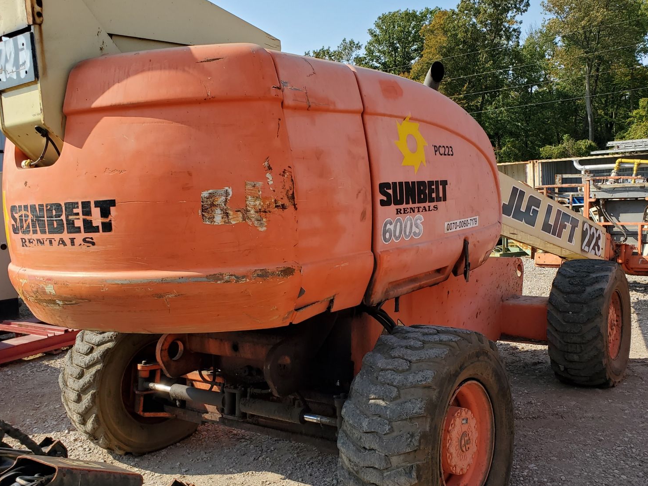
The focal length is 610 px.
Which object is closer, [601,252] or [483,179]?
[483,179]

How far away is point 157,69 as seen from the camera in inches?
90.7

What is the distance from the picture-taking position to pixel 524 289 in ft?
33.1

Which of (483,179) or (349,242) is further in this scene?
(483,179)

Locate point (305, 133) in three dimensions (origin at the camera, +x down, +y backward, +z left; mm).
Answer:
(-434, -2411, 74)

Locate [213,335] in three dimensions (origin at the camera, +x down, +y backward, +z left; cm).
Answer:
(49, -323, 58)

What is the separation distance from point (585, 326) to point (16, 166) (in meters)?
4.12

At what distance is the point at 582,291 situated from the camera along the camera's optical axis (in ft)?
16.1

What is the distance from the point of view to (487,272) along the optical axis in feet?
15.6

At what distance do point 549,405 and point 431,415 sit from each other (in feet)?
8.86

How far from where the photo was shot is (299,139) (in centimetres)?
239

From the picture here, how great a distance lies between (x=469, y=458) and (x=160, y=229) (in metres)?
1.83

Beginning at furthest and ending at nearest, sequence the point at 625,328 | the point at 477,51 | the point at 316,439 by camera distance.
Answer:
the point at 477,51
the point at 625,328
the point at 316,439

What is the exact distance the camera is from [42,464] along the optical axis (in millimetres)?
2063

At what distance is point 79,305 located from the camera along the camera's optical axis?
242 cm

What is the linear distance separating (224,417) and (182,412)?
0.37 meters

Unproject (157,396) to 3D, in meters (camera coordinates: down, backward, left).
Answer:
(0.93, -3.76, 1.01)

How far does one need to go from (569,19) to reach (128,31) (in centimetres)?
4422

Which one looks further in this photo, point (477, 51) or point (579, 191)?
point (477, 51)

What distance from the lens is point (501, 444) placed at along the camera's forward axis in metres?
3.13

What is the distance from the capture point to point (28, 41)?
238cm

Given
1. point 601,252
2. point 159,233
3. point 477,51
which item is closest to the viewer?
point 159,233

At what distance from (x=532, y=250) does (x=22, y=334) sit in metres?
9.14
